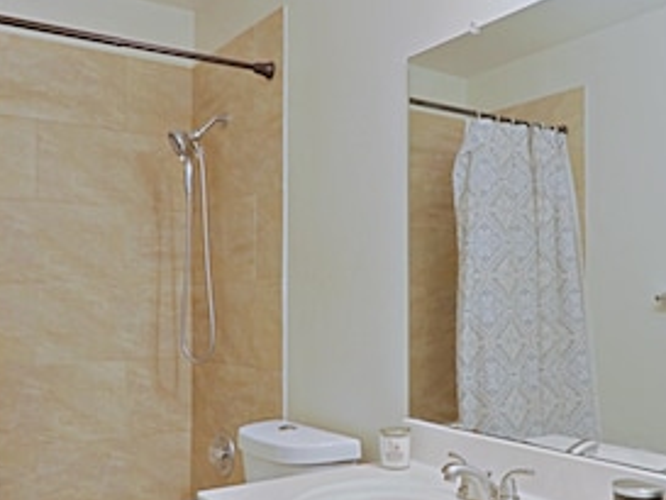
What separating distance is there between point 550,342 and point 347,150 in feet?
2.90

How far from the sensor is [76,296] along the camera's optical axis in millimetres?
2904

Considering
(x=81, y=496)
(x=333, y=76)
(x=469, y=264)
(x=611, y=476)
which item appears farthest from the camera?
(x=81, y=496)

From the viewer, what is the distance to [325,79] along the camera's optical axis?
2236mm

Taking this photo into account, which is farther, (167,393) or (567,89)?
(167,393)

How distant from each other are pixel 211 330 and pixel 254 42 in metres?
1.07

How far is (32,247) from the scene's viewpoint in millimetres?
2830

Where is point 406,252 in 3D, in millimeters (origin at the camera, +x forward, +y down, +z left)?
(1869, 9, -189)

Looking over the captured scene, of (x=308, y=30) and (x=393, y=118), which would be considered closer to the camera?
(x=393, y=118)

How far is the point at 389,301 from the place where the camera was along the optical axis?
192 centimetres

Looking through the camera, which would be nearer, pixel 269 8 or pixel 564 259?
pixel 564 259

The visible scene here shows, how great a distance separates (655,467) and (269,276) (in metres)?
1.49

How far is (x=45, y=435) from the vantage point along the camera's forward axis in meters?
2.80

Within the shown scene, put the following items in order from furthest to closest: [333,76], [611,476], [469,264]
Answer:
[333,76] > [469,264] > [611,476]

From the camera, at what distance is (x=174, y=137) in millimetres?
2916

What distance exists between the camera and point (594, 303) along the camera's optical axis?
140cm

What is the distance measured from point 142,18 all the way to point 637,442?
257cm

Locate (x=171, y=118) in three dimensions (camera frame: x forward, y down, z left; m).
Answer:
(3.15, -0.53, 0.64)

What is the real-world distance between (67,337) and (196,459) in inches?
27.1

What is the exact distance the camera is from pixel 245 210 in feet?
8.75

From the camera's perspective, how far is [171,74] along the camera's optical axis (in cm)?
315

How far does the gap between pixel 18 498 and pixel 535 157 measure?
2204 mm

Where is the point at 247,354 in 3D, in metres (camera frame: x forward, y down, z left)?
(2.63, 0.37, 0.29)
